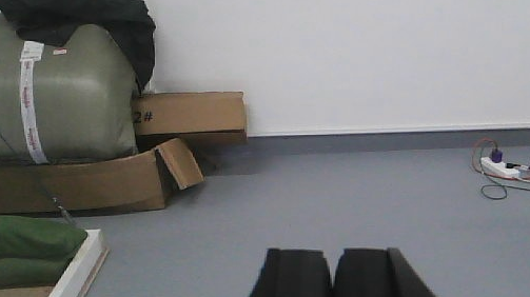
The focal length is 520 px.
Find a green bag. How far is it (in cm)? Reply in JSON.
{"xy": [36, 250], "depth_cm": 155.7}
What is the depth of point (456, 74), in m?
2.560
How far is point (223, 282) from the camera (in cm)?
162.8
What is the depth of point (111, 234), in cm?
191.2
